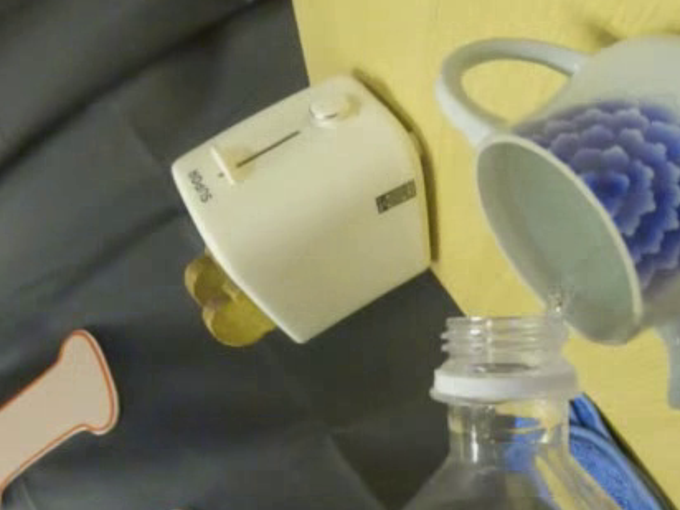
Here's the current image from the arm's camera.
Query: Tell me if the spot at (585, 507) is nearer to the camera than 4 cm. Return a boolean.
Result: False
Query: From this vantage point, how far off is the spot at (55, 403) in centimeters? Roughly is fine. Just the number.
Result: 58
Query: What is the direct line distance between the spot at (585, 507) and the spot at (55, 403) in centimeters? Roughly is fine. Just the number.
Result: 66
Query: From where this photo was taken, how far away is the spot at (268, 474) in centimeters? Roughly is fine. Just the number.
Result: 49
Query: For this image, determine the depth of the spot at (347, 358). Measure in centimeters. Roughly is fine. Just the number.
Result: 54
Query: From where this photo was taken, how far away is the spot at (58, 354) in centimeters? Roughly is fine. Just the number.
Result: 61
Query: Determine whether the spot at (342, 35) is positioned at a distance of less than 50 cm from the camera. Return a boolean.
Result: True
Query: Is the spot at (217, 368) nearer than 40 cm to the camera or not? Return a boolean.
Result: False
